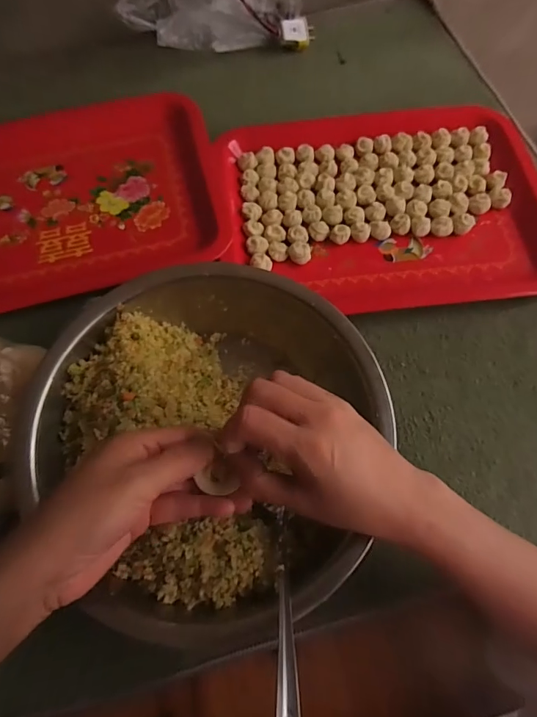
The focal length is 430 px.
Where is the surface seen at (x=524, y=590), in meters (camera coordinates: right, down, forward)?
(0.154, 0.139, 0.267)

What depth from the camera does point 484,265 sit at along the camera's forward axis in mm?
471

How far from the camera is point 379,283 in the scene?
457 millimetres

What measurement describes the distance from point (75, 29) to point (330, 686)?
0.862 meters

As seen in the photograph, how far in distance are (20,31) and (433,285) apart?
0.671 meters

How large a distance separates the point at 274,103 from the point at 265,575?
0.580 metres

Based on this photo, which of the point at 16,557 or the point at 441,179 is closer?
the point at 16,557

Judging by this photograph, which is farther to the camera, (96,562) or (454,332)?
(454,332)

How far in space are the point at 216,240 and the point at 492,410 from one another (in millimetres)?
323

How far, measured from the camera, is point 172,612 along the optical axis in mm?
303

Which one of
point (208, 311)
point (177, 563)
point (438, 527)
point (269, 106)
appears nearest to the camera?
point (438, 527)

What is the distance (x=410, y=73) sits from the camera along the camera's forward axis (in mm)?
590

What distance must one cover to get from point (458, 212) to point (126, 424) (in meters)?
0.416

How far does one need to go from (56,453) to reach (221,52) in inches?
22.16

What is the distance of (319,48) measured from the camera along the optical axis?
603 mm

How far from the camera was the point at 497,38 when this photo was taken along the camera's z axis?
0.764m

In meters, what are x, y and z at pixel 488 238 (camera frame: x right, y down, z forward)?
(0.247, -0.136, 0.483)

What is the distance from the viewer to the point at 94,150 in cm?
51.5

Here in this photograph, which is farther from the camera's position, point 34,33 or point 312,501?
point 34,33

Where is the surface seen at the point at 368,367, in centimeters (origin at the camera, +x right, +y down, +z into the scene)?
(8.0, 0.7, 34.8)

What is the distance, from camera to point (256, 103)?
0.581 meters

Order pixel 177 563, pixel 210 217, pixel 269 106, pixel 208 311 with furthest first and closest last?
1. pixel 269 106
2. pixel 210 217
3. pixel 208 311
4. pixel 177 563

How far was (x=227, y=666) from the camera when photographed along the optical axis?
0.343 metres
